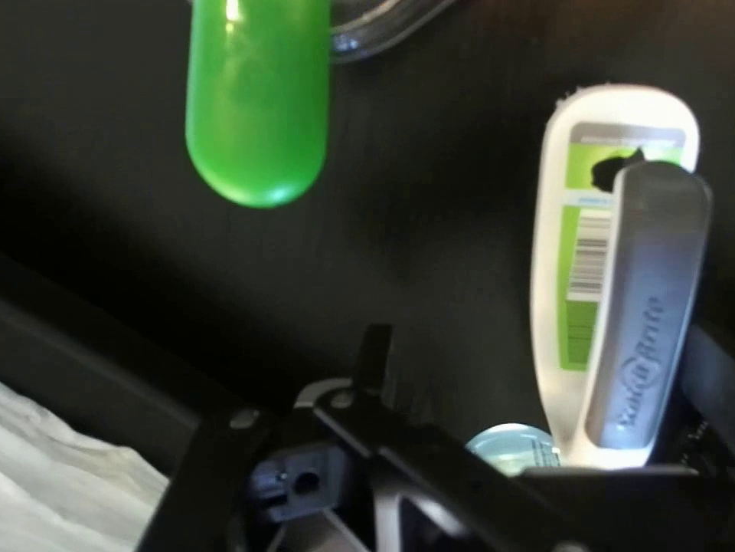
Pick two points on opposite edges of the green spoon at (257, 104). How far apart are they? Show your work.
Real size ≈ 2.2 cm
Edge pixels: (186, 104), (328, 104)
Apparent size = 328 - 186 = 142 px
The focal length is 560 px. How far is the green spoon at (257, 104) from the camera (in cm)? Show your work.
Distance = focal length * real size / apparent size = 560 * 2.2 / 142 = 8.7 cm
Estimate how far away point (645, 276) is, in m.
0.116
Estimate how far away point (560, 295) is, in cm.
16.0
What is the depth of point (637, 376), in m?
0.126
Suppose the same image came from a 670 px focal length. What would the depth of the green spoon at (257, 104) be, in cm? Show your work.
Distance = focal length * real size / apparent size = 670 * 2.2 / 142 = 10.4 cm
